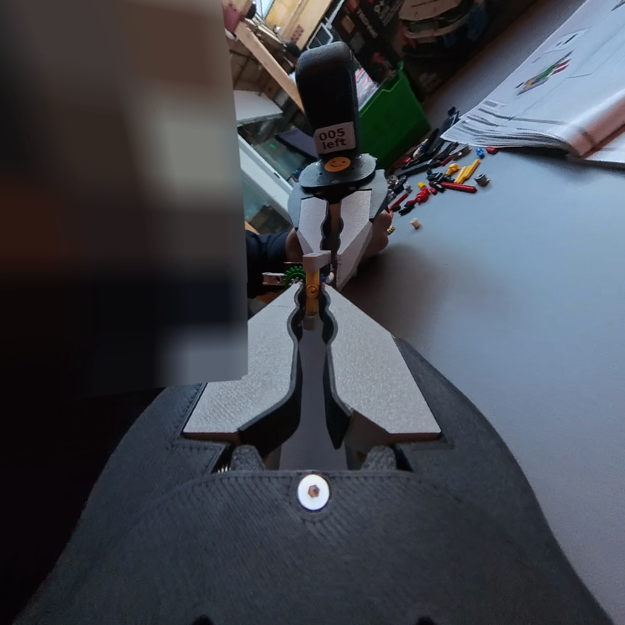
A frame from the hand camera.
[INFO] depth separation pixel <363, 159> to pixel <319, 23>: 468 cm
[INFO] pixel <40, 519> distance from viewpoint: 20 cm
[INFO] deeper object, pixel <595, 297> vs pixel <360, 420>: pixel <595, 297>
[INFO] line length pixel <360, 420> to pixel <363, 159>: 26 cm
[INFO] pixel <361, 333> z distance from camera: 10 cm
